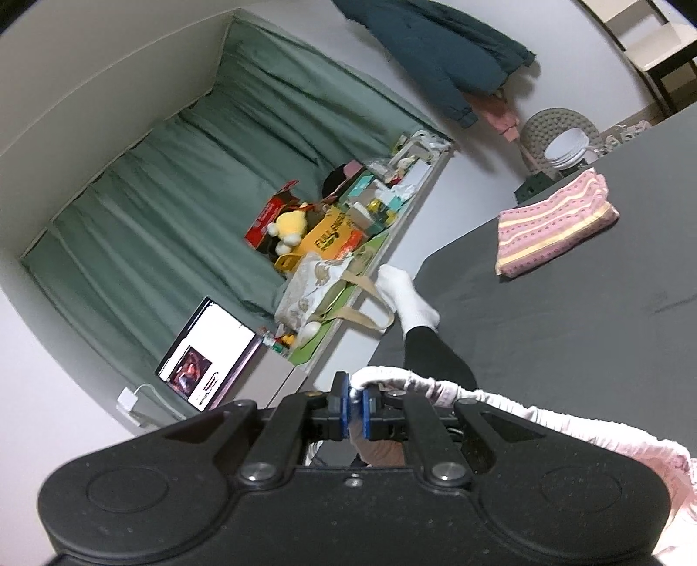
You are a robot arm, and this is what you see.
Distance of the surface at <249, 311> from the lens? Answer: About 1.488 meters.
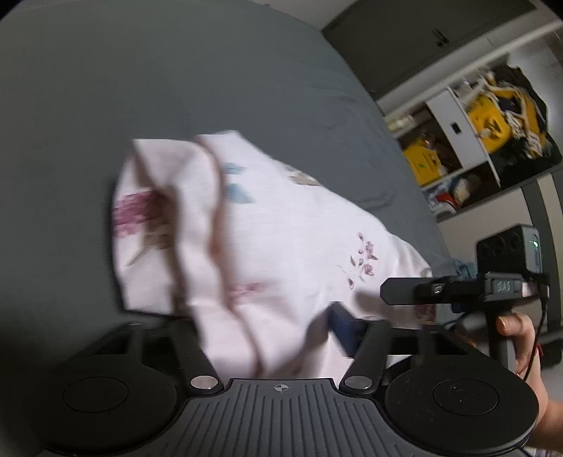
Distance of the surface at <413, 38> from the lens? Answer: About 1.496 meters.
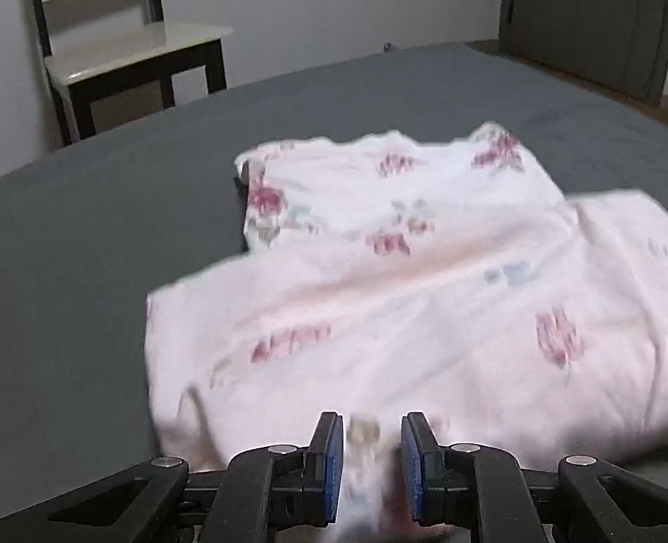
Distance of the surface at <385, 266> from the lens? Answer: About 0.235 meters.
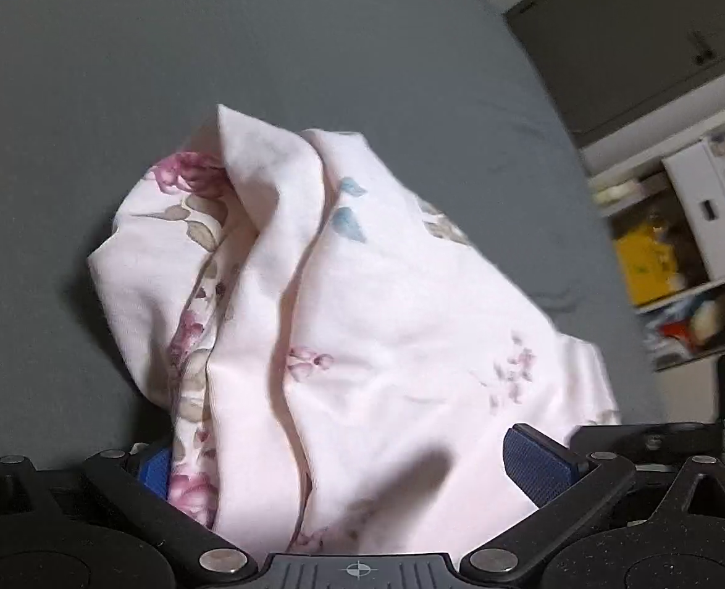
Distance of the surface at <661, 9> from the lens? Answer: About 1.644 meters.
